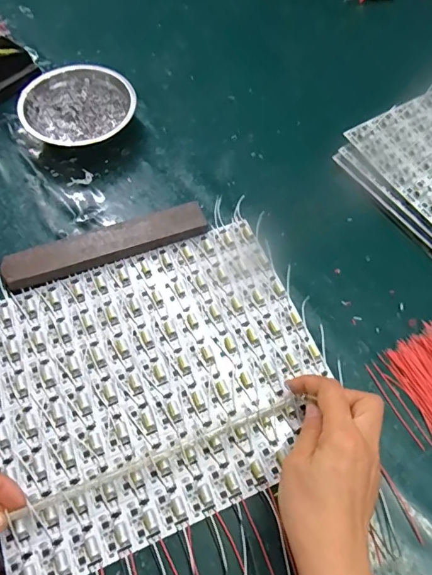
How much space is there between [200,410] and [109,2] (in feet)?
2.02

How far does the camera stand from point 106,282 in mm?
422

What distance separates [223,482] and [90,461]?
10.7 cm

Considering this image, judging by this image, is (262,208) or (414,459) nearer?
(414,459)

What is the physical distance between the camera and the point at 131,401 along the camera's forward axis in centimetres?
37.0

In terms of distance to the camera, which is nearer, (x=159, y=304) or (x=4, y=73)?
(x=159, y=304)

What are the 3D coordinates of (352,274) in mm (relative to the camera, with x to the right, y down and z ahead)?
(137, -13, 436)

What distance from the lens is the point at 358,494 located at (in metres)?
0.28

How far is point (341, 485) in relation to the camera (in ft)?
0.90

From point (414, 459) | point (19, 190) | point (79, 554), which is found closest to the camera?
point (79, 554)

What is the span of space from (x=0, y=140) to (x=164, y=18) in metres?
0.30

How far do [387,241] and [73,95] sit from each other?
404mm

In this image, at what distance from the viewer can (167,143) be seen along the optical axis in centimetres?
51.8

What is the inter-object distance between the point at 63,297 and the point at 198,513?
226 millimetres

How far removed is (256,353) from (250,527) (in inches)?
5.45

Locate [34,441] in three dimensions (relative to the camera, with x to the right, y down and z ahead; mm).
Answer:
(-148, 126, 353)

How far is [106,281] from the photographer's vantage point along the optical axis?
1.386 feet

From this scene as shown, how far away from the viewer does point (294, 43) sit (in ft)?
2.03

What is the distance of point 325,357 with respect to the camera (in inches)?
15.42

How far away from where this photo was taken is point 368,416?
0.33 metres

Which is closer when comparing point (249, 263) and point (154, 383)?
point (154, 383)

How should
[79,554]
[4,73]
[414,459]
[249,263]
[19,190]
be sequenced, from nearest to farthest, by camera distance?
[79,554] < [414,459] < [249,263] < [19,190] < [4,73]

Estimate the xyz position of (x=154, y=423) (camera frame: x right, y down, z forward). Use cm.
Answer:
(-5.1, 11.3, 36.0)
